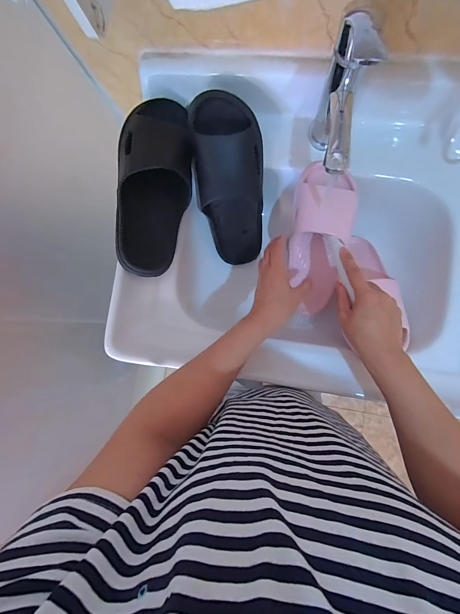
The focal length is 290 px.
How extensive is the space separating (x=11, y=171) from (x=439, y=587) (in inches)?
27.07

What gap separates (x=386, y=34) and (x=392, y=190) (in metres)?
0.24

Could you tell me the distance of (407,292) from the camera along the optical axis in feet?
1.81

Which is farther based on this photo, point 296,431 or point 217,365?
point 217,365

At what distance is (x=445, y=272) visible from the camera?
480 mm

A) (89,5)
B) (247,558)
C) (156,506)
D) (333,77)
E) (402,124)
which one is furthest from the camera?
(402,124)

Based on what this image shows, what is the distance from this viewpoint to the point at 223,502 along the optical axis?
0.20 metres

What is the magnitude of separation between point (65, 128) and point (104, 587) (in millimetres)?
656

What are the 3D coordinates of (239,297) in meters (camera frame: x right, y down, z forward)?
(0.020, -0.020, 0.606)

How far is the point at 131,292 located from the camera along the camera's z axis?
48.9 cm

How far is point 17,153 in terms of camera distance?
48.7 centimetres

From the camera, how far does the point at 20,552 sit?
0.628 feet

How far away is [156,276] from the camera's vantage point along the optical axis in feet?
1.62

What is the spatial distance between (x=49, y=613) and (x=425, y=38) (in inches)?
25.56

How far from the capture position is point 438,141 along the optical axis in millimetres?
458

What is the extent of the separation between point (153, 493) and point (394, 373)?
0.29 m

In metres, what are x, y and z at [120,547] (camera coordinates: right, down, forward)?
(-0.071, 0.156, 0.195)

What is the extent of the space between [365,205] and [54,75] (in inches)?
24.06

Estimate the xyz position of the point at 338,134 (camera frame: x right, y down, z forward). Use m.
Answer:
(0.139, -0.220, 0.366)

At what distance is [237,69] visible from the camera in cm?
46.0

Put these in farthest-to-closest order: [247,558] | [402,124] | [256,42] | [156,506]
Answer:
1. [402,124]
2. [256,42]
3. [156,506]
4. [247,558]

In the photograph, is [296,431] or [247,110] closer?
[296,431]

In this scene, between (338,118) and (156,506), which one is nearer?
(156,506)
